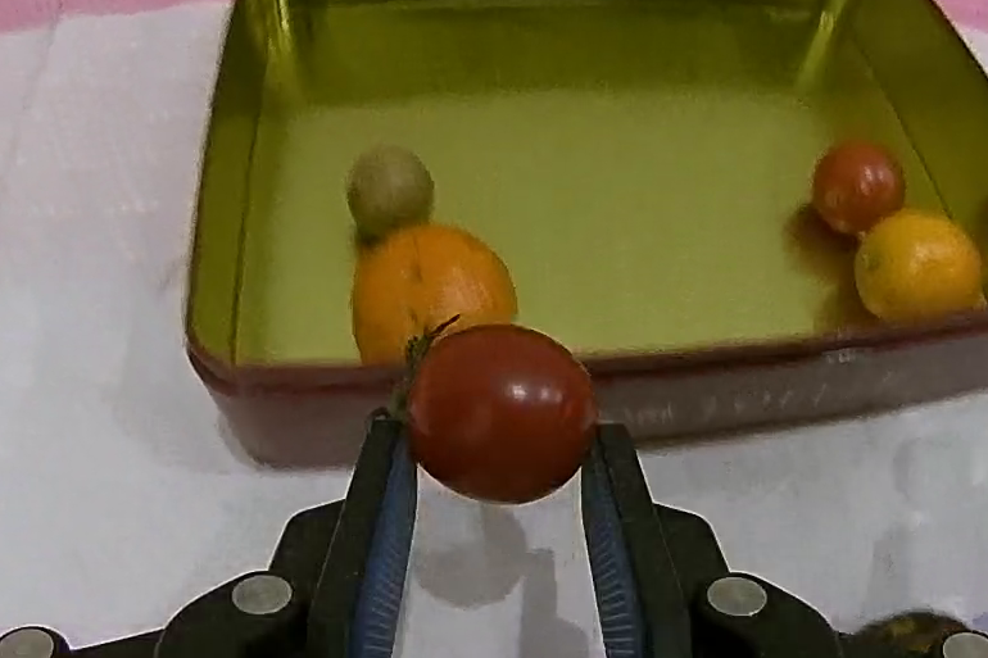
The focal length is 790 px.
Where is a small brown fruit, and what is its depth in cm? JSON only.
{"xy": [389, 189], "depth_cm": 21.3}
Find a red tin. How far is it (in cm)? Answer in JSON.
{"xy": [864, 385], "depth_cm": 18.6}
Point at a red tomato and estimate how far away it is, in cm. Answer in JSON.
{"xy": [501, 430], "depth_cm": 10.9}
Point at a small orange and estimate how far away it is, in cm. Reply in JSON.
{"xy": [918, 263], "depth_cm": 19.9}
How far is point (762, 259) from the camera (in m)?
0.234
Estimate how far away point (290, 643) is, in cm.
7.2
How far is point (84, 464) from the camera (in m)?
0.182
